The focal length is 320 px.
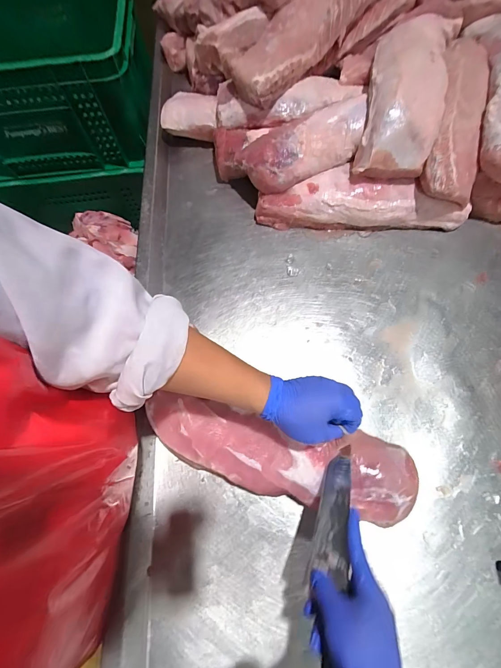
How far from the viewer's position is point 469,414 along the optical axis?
0.51 meters

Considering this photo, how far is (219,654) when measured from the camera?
0.40 meters

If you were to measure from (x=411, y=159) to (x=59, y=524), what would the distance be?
720 millimetres

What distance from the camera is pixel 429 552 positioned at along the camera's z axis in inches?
17.22

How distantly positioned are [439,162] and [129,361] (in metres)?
0.63

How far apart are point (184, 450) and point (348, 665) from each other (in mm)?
282

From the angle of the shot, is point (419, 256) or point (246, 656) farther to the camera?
point (419, 256)

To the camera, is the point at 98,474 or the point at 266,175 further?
the point at 266,175

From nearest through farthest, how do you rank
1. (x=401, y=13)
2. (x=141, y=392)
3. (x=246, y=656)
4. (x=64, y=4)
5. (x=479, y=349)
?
(x=141, y=392) → (x=246, y=656) → (x=479, y=349) → (x=401, y=13) → (x=64, y=4)

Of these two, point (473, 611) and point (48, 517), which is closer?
point (48, 517)

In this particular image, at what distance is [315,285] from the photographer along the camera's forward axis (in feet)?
2.04

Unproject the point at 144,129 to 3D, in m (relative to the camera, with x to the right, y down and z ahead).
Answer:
(-0.263, -0.506, 0.787)

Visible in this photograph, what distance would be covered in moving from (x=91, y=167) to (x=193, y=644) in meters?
1.04

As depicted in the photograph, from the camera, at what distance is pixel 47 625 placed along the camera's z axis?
0.700 feet

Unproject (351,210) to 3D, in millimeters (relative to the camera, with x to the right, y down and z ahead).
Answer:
(201, -244, 630)

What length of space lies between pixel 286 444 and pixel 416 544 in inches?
8.95

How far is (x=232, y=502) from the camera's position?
473mm

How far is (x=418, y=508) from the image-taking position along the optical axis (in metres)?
0.46

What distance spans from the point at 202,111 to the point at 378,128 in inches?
15.83

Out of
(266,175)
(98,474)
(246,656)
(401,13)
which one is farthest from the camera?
(401,13)

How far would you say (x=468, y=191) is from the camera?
1.920ft

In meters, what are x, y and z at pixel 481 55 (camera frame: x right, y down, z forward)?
(0.442, -0.533, 0.607)

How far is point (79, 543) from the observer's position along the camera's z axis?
25.7cm
